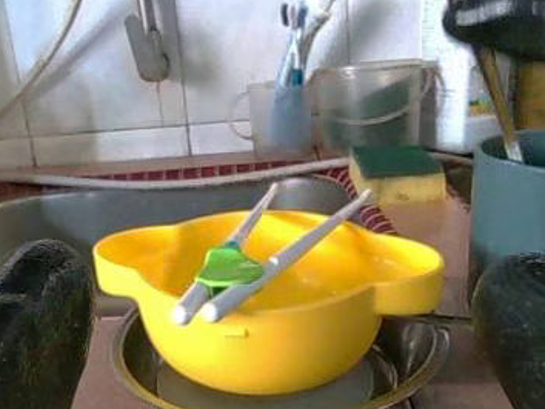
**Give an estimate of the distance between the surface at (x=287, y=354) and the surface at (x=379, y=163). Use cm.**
34.6 cm

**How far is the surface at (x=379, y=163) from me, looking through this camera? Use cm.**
54.8 cm

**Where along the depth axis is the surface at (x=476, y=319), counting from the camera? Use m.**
0.106 m

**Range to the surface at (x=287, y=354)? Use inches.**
8.9 in

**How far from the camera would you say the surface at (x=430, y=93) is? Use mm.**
668 mm

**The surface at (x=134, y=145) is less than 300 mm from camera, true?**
no

